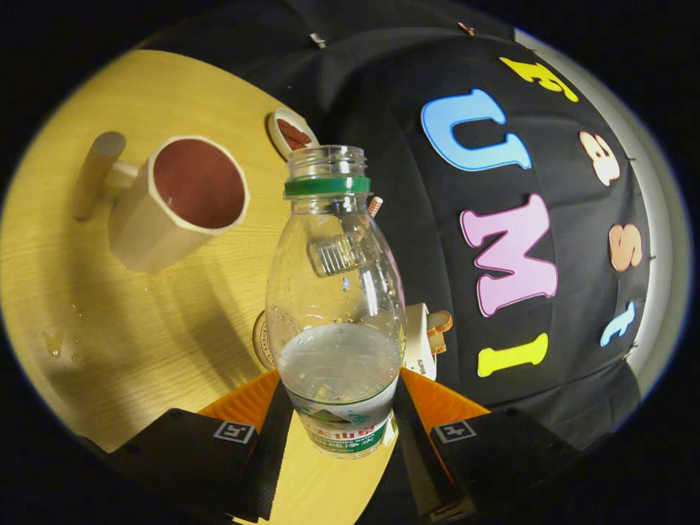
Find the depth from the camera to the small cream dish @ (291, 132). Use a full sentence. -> Along the camera's viewing axis, the small cream dish @ (291, 132) is 518 millimetres out.
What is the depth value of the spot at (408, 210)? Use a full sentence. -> From the viewpoint of this photo, the spot at (408, 210) is 632 millimetres away.
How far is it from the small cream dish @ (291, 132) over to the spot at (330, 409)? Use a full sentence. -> The Euclidean distance from the small cream dish @ (291, 132) to the spot at (330, 409) measures 647 millimetres.
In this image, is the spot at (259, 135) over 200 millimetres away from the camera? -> Yes.
